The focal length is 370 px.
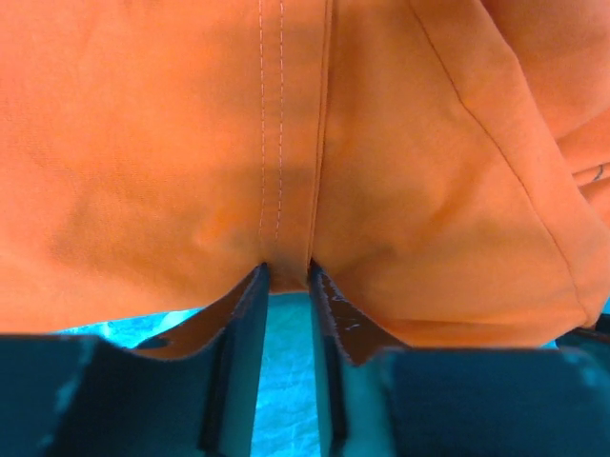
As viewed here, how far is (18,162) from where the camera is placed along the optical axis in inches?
4.35

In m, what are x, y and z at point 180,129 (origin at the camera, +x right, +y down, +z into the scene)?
(-0.038, -0.031, 0.114)

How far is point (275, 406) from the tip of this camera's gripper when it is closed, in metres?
0.078

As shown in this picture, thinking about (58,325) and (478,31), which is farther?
(58,325)

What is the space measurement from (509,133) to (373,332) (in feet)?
0.296

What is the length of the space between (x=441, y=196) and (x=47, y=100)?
0.427 ft

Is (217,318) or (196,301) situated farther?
(196,301)

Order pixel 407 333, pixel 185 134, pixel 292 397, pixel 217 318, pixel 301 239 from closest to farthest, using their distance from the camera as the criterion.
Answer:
pixel 217 318 < pixel 185 134 < pixel 301 239 < pixel 407 333 < pixel 292 397

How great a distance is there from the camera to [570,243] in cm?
15.1

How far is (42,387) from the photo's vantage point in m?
0.034

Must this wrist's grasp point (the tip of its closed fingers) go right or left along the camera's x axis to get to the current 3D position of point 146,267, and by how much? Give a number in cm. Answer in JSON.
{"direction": "left", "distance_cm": 5.1}

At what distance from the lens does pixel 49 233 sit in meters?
0.120

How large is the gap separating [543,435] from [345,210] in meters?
0.108

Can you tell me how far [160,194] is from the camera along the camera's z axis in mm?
122

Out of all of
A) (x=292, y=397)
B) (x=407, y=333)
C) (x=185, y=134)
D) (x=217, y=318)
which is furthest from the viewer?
(x=292, y=397)

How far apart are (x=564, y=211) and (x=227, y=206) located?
0.425ft

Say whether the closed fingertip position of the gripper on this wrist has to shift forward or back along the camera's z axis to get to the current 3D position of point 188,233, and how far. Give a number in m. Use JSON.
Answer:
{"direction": "back", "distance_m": 0.018}

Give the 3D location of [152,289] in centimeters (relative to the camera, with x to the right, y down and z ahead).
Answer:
(-5.7, 2.2, 13.9)

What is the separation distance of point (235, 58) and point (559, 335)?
190mm

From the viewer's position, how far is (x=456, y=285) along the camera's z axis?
15.4cm

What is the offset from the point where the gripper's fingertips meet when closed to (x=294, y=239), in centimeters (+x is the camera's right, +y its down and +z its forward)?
(0.3, -1.5, -1.4)

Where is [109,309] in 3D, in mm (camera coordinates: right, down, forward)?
(-73, 30, 139)

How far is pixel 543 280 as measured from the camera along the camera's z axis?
15.7 centimetres

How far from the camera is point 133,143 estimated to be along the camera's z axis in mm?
113

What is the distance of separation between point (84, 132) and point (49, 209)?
0.028 m

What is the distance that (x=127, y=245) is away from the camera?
128 mm
